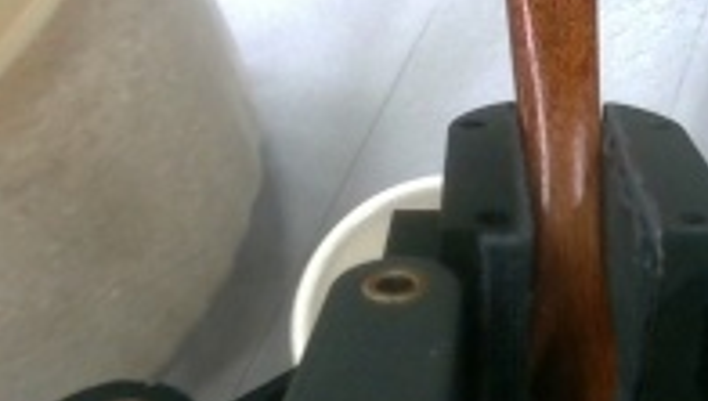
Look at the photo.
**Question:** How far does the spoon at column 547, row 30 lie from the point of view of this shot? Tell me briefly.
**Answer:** Approximately 92 mm.

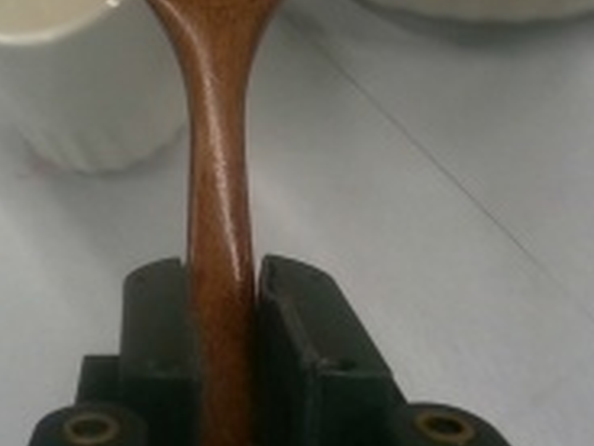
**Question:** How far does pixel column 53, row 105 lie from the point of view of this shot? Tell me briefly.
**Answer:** Approximately 187 mm.

